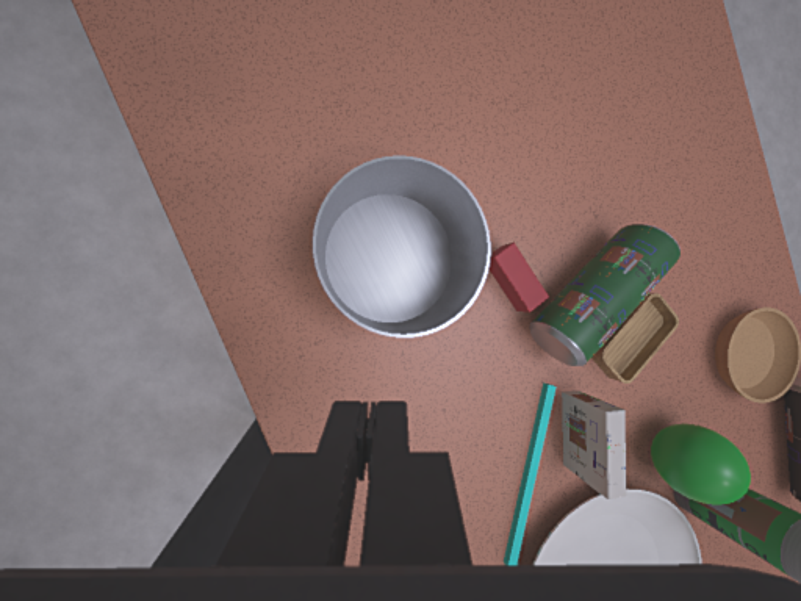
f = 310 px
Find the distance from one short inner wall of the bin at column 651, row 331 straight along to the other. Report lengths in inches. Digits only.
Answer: 3
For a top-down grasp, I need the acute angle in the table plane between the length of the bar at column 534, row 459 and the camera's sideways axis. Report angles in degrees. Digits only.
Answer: 77
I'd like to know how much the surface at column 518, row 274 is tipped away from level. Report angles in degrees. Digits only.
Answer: 1
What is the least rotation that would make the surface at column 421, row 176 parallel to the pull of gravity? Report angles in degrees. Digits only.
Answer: 1
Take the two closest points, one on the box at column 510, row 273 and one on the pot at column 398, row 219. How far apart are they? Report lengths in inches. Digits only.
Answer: 1
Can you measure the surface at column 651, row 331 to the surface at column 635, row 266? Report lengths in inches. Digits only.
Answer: 4
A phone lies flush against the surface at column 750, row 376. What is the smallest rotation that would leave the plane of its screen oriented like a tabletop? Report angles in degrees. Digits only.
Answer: 0
